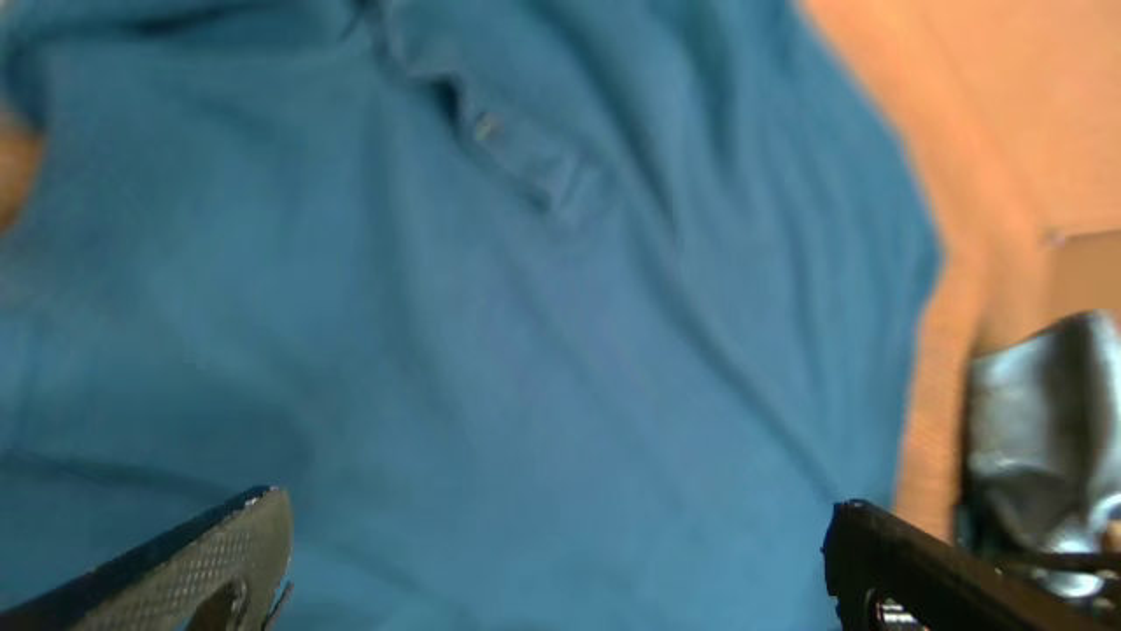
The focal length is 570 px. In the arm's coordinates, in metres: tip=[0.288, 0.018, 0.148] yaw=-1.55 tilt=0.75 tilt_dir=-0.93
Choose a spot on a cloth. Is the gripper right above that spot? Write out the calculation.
Cloth: pixel (468, 265)
Going straight down, the gripper lands at: (315, 387)
Offset right in the image: about 0.060 m
Offset up in the image: about 0.048 m
Image right, in the arm's axes = (cos(yaw), sin(yaw)) = (cos(-1.55), sin(-1.55)) = (0.021, -1.000)
Image up, in the arm's axes = (-sin(yaw), cos(yaw)) = (1.000, 0.021)
Move = offset right * image right + offset up * image up = 0.060 * (0.021, -1.000) + 0.048 * (1.000, 0.021) = (0.049, -0.059) m
Goal = tip + move = (0.288, 0.018) + (0.049, -0.059) = (0.337, -0.041) m
Distance to move = sqrt(0.049^2 + (-0.059)^2) = 0.077 m
Lined up (within 0.02 m)? 0.077 >= 0.02, so no
